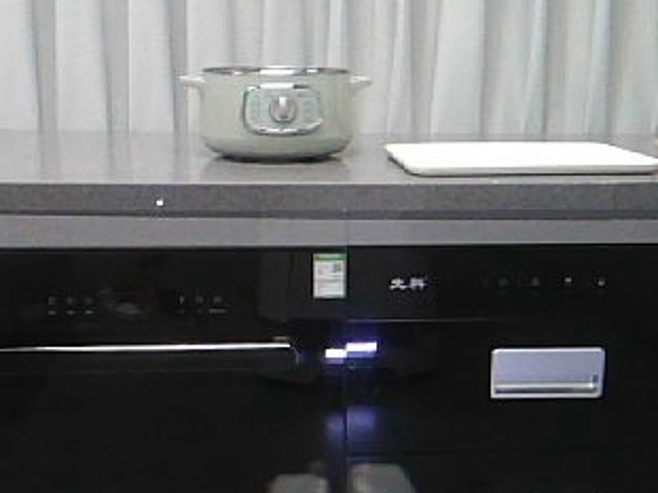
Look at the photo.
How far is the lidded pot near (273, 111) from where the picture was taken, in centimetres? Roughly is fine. Approximately 153 cm
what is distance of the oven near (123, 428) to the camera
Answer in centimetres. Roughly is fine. Approximately 145 cm
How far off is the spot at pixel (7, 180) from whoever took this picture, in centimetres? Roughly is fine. Approximately 138 cm
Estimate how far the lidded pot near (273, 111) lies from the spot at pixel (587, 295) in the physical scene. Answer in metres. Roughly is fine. Approximately 0.52 m
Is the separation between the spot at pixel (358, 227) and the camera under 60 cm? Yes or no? No
